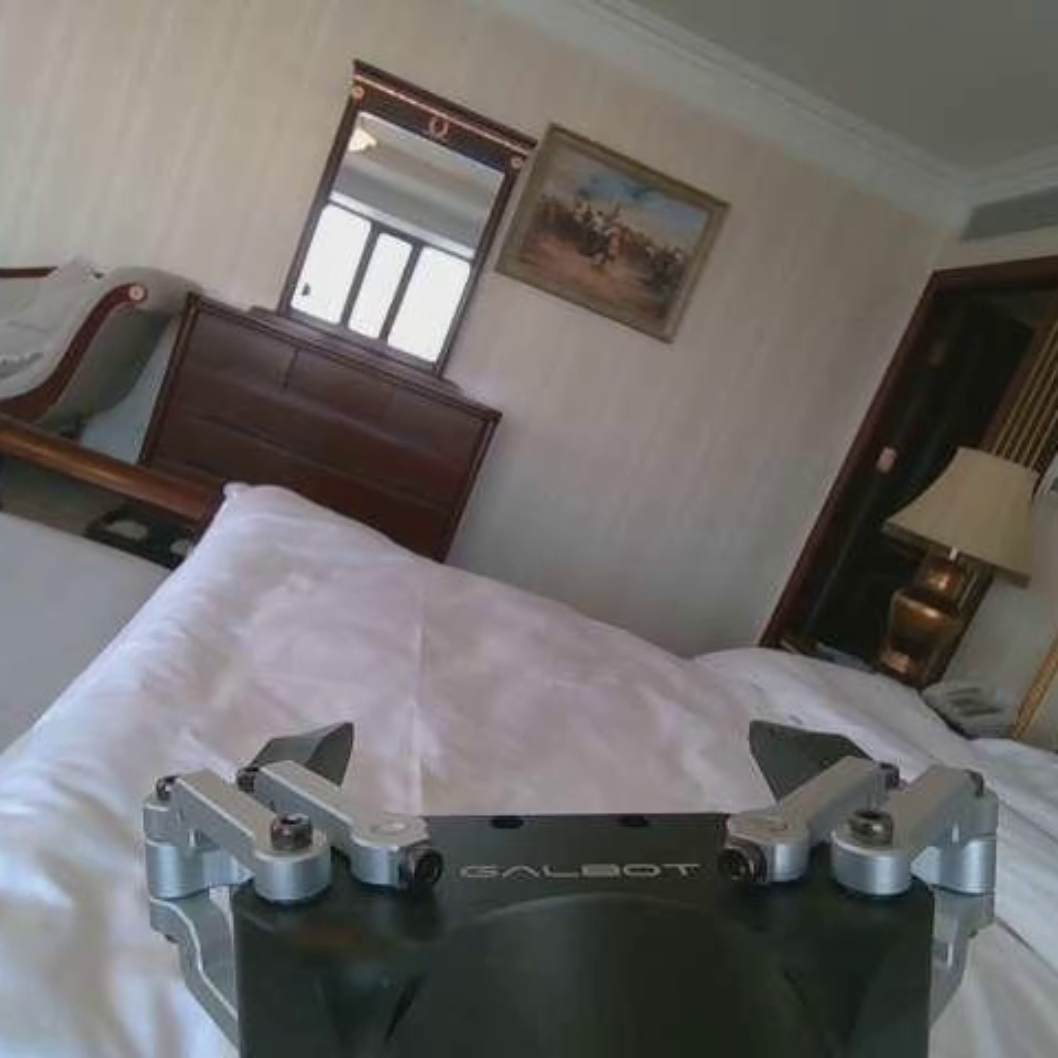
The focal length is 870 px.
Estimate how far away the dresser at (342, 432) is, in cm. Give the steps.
True size: about 111.0 cm
Edges: (167, 375), (475, 476)
Size in pixels = sqrt((475 - 167)^2 + (476 - 375)^2) = 324 px
Distance = focal length * true size / size in pixels = 870 * 111.0 / 324 = 298.1 cm
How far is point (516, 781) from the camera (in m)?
0.90
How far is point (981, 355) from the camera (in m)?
3.50
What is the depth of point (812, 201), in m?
3.53
